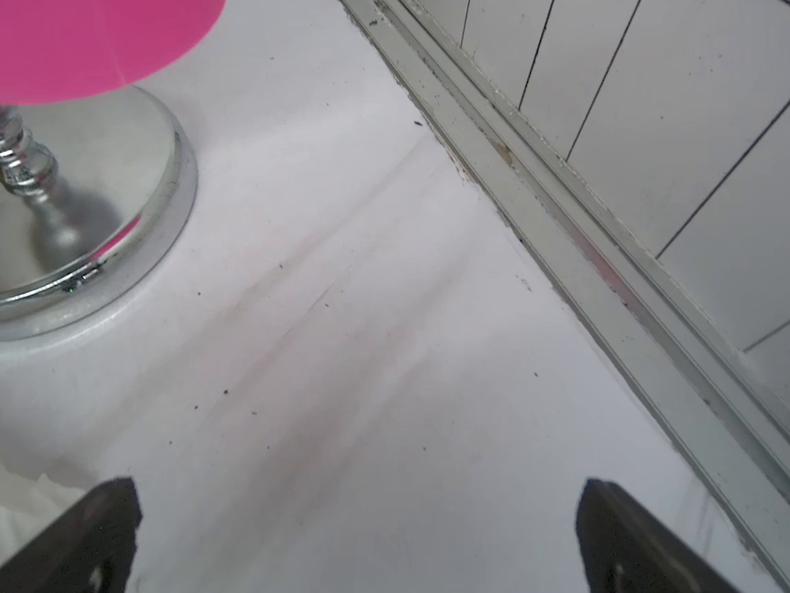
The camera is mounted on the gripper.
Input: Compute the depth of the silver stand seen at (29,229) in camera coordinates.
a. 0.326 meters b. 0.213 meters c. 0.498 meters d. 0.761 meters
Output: b
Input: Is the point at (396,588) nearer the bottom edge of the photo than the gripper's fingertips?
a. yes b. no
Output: a
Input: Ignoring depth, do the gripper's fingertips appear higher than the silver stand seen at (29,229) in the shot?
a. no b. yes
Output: a
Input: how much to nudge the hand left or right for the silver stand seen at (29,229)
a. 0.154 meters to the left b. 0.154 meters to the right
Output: a
